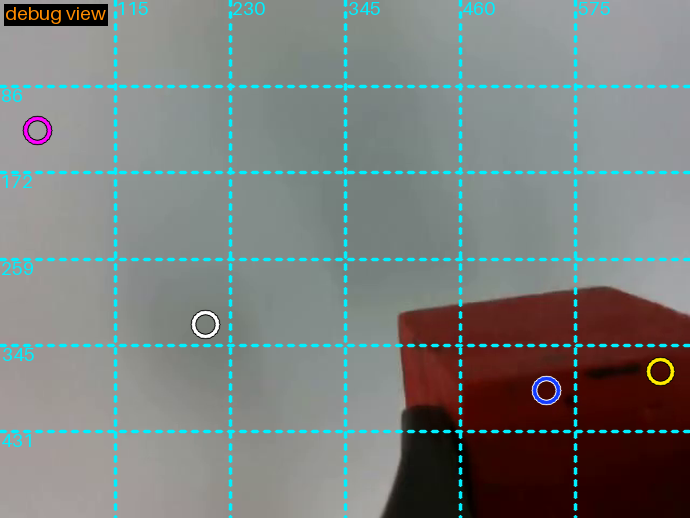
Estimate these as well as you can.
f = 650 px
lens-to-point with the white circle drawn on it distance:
0.228 meters
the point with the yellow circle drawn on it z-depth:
0.103 meters
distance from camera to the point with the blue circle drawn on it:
0.101 meters
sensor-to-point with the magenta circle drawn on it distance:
0.222 meters
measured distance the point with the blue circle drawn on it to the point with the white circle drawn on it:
0.150 meters
